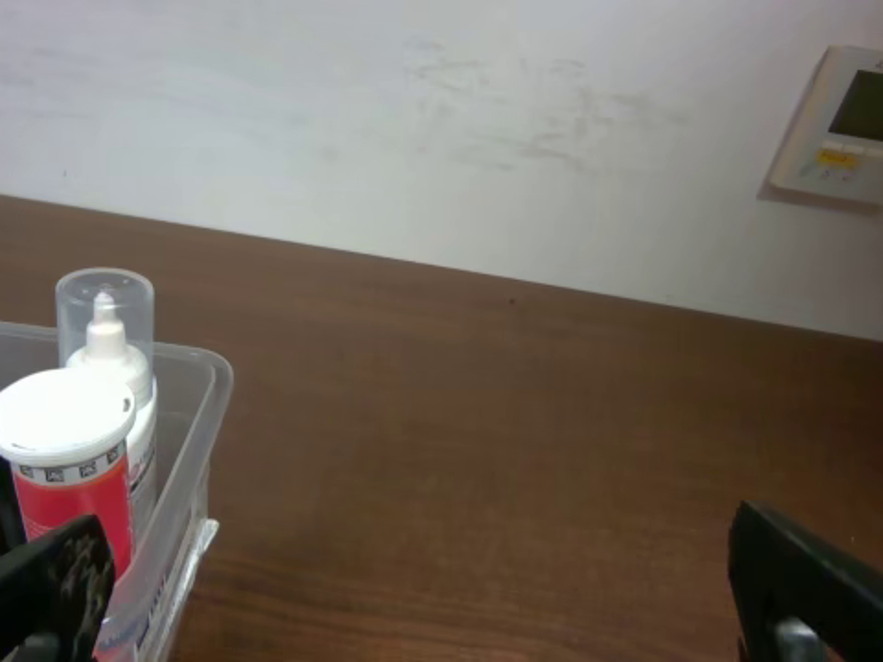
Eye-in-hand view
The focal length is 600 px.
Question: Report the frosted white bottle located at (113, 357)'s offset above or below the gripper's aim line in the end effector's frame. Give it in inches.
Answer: down: 0.9 inches

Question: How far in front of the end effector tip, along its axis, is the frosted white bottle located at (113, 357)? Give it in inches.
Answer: 4.2 inches

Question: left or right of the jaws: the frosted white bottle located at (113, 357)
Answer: left

